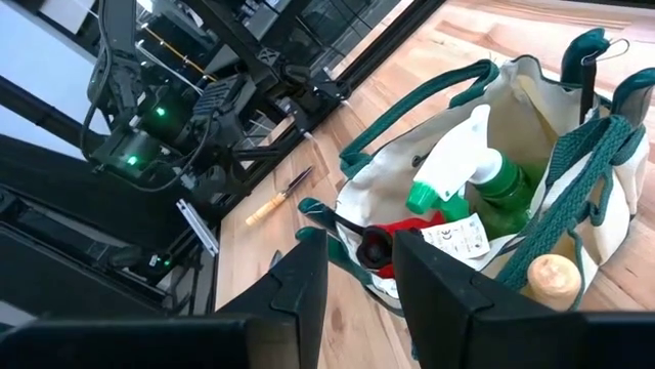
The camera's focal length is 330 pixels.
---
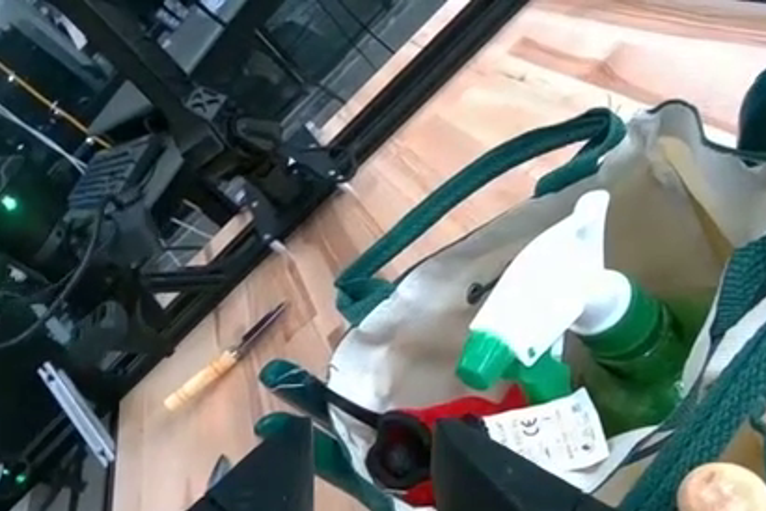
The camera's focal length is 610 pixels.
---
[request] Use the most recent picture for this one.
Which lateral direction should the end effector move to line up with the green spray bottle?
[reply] Right
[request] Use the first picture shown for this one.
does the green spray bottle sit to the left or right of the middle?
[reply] Right
